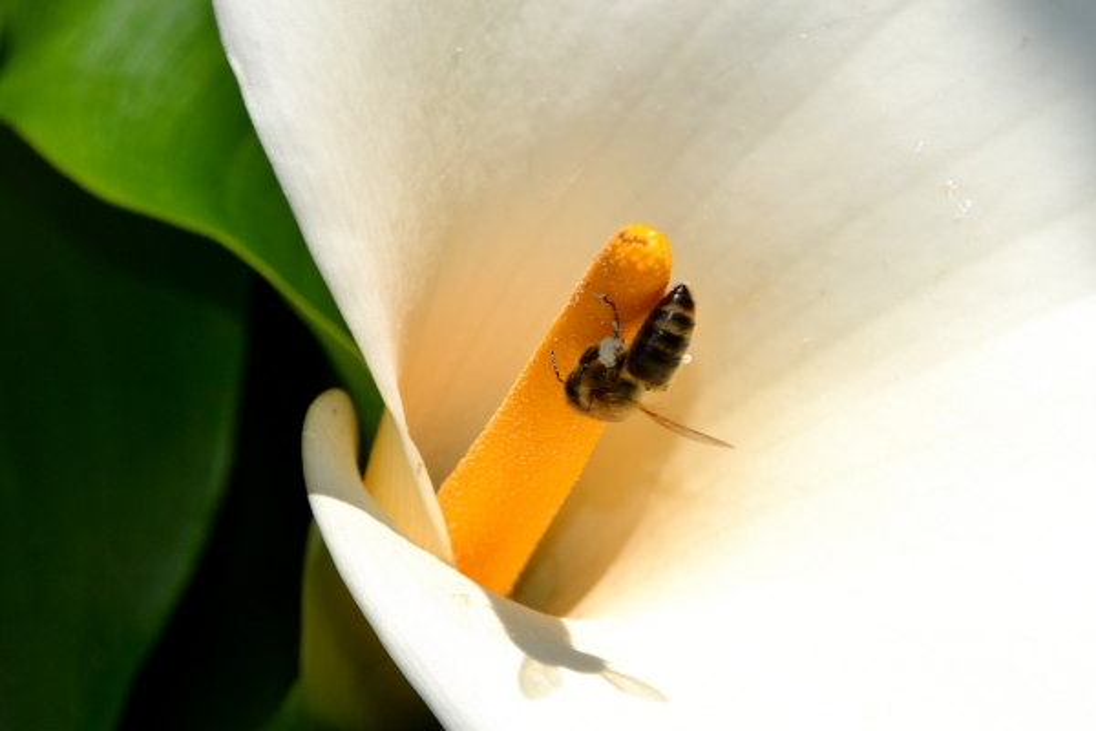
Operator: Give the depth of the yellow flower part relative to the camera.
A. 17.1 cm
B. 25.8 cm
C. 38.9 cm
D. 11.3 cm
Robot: A.
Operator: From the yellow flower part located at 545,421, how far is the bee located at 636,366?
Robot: 1.4 cm
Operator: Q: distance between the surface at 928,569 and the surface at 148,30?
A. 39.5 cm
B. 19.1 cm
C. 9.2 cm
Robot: C.
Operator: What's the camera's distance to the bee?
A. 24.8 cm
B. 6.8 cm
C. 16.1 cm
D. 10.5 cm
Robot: C.
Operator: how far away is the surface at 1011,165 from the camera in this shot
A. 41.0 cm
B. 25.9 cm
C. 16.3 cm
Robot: C.
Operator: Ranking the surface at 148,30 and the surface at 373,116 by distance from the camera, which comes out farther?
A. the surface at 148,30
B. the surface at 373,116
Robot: A.
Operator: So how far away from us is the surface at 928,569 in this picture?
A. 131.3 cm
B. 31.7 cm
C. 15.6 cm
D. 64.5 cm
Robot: C.
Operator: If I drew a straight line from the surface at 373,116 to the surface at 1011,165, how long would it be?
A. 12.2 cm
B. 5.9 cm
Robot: B.
